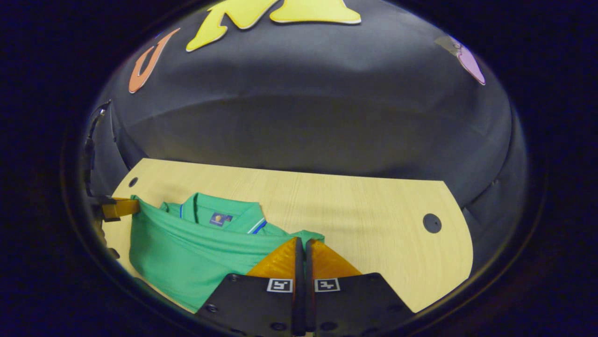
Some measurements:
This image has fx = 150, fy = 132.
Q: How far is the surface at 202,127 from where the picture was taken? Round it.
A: 10 inches.
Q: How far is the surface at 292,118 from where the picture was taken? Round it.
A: 9 inches.
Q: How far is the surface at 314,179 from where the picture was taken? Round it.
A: 12 inches.
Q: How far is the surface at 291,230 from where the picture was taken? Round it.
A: 8 inches.
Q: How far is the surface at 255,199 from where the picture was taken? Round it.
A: 11 inches.
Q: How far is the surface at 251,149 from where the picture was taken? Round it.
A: 12 inches.
